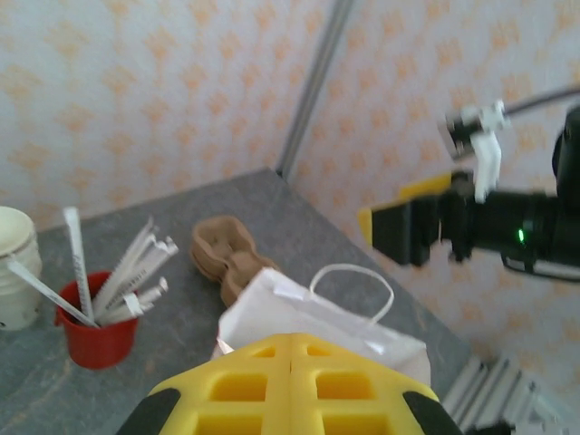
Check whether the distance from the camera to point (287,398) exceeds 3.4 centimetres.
yep
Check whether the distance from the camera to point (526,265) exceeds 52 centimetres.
nope
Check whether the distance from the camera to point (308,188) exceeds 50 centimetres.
yep
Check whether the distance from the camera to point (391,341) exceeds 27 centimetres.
yep
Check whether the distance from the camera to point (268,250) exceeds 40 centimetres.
yep
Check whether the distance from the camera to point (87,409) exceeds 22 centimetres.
yep
